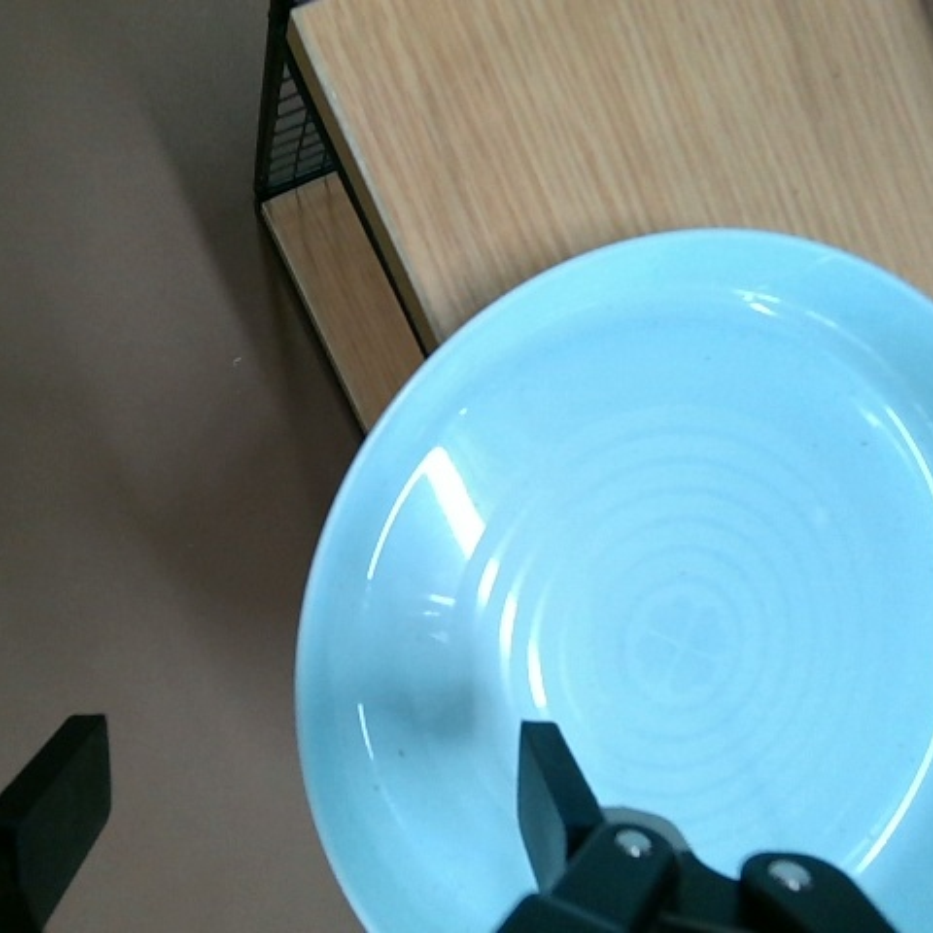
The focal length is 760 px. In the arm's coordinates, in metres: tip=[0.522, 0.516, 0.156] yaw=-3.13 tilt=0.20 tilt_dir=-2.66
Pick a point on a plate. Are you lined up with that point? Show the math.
Plate: at (665, 516)
Spot straight below the gripper: (320, 743)
Error right in the picture ≈ 0.076 m
Error up in the picture ≈ 0.048 m
Picture right, in the arm's axes = (cos(yaw), sin(yaw)) = (cos(-3.13), sin(-3.13)) = (-1.000, -0.012)
Picture up, in the arm's axes = (-sin(yaw), cos(yaw)) = (0.012, -1.000)
Move = error right * picture right + error up * picture up = 0.076 * (-1.000, -0.012) + 0.048 * (0.012, -1.000) = (-0.075, -0.049) m
Goal = tip + move = (0.522, 0.516) + (-0.075, -0.049) = (0.447, 0.467) m
Distance to move = sqrt((-0.075)^2 + (-0.049)^2) = 0.090 m
Lined up (within 0.02 m)? 0.090 >= 0.02, so no
